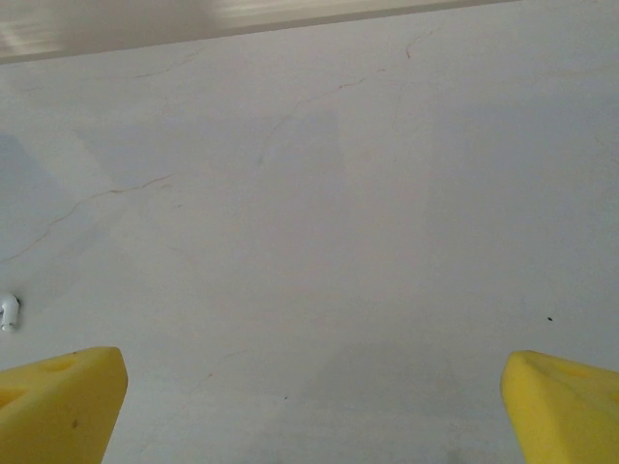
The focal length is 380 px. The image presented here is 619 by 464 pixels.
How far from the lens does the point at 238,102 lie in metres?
0.314

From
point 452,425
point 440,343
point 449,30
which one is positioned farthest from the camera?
point 449,30

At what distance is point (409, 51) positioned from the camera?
1.042ft

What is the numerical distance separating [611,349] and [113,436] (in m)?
0.209

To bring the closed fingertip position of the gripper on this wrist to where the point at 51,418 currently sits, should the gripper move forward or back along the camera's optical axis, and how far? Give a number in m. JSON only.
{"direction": "back", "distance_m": 0.025}

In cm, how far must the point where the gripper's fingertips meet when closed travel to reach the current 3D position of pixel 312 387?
7.4

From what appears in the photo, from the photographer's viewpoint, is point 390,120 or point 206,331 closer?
point 206,331

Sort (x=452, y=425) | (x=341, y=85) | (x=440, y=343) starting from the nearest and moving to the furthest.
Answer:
(x=452, y=425) → (x=440, y=343) → (x=341, y=85)

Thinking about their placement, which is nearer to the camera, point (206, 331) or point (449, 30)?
point (206, 331)

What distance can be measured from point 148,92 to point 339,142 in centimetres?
20.8

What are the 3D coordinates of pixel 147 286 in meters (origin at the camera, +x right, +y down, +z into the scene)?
(-0.089, 0.030, 0.210)

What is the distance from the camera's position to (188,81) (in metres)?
0.353

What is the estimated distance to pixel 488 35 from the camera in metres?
0.313

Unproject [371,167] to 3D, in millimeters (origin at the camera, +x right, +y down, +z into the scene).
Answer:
(40, -40, 238)

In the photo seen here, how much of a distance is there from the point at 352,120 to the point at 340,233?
0.103m

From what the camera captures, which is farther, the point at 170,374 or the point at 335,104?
the point at 335,104

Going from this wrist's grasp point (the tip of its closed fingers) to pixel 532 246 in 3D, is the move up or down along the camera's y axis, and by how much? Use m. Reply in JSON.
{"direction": "up", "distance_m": 0.026}

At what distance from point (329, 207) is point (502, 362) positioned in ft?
0.386

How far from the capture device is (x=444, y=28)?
0.333 m

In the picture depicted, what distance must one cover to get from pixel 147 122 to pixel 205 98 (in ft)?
0.174

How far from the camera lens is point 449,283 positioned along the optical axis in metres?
0.180

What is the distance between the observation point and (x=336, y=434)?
0.485 feet

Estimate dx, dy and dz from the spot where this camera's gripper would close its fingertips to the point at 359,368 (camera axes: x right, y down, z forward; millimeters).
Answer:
(21, 25, 68)

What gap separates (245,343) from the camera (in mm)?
178

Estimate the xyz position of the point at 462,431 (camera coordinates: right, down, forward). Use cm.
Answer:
(5.8, 7.5, 14.1)

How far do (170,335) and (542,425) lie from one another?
16.0cm

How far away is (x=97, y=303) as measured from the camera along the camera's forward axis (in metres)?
0.209
